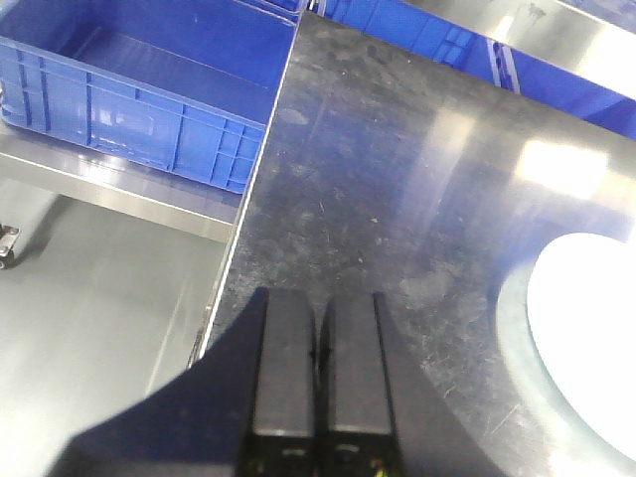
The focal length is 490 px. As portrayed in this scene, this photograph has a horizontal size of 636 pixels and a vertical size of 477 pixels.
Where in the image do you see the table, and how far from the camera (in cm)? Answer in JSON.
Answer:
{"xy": [397, 199], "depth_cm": 38.4}

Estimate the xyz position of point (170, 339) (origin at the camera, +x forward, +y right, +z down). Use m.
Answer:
(1.086, -0.299, 0.271)

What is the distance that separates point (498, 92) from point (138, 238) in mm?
942

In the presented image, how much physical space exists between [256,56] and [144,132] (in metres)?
0.33

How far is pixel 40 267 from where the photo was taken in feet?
3.59

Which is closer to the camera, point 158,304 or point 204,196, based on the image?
point 204,196

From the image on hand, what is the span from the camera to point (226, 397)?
76 millimetres

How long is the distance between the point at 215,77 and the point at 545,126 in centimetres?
68.7

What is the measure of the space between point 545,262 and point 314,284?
0.607 ft

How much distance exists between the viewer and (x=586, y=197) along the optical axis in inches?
18.30

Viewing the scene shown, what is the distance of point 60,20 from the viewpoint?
2.860 ft

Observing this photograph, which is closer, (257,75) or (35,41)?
(35,41)

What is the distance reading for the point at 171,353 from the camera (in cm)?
106.8

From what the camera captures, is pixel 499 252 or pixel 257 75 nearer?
pixel 499 252

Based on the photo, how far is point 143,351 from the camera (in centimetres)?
105.0

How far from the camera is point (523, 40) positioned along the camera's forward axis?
0.51 meters

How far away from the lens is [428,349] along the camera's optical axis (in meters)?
0.31

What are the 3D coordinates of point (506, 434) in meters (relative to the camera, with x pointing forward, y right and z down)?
(0.289, 0.116, 0.128)
